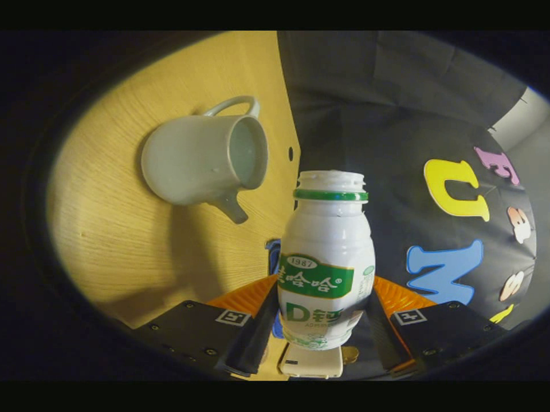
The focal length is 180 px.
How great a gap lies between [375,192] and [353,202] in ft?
1.664

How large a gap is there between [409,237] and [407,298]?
50.1 centimetres

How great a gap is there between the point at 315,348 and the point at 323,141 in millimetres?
588

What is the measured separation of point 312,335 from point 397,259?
0.501 meters

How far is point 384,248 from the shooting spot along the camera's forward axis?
1.473 feet

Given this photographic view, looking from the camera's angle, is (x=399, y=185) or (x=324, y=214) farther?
(x=399, y=185)

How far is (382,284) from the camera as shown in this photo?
92 millimetres

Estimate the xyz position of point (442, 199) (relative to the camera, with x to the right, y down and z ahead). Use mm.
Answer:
(600, -48, 401)

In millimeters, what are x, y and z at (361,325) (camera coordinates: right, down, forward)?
(254, 435, 368)

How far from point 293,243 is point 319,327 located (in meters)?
0.072

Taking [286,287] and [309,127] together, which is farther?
[309,127]

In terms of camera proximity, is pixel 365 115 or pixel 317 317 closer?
pixel 317 317

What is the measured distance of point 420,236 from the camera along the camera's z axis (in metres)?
0.411

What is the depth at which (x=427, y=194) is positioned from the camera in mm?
428

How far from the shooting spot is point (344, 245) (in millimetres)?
83

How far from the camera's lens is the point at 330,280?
0.273 feet

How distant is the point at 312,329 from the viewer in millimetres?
86

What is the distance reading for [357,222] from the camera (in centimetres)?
8.5

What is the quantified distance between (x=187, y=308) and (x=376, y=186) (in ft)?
1.941

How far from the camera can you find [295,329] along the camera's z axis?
0.092 meters

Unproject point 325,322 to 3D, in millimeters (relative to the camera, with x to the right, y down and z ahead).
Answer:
(28, 85, 83)
